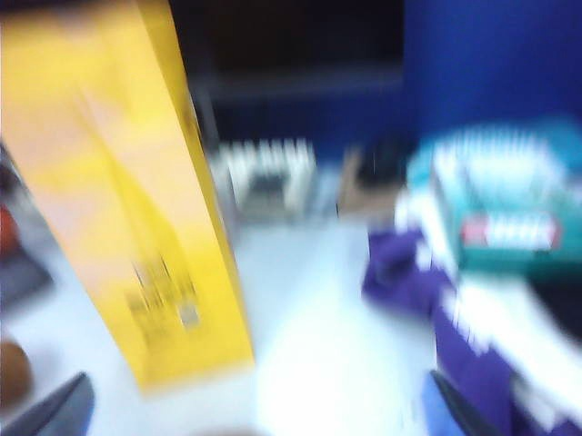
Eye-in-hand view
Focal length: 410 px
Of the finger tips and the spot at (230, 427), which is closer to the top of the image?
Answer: The finger tips.
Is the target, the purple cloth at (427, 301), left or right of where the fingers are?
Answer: Right.
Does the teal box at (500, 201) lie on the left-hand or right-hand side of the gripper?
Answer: Right.
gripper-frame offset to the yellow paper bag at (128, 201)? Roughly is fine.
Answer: Left: 10 centimeters / down: 4 centimeters / forward: 16 centimeters.
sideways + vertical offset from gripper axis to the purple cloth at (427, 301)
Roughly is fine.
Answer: Right: 11 centimeters / down: 14 centimeters.
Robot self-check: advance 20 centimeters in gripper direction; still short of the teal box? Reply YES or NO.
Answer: YES.
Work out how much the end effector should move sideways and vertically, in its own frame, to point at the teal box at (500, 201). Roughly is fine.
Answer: Right: 17 centimeters / down: 8 centimeters.
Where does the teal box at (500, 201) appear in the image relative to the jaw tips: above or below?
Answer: Above.
